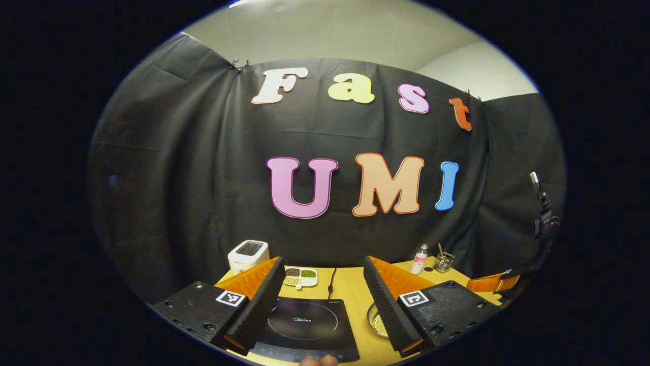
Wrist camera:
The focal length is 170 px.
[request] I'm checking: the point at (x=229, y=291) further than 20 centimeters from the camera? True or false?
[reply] false
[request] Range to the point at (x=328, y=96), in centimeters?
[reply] 66.0 centimeters
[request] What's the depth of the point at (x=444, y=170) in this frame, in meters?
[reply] 0.672 meters
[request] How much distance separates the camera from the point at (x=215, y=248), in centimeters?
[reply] 64.3 centimeters
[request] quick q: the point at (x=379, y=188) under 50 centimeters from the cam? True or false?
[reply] false
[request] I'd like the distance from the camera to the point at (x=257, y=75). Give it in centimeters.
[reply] 66.3 centimeters
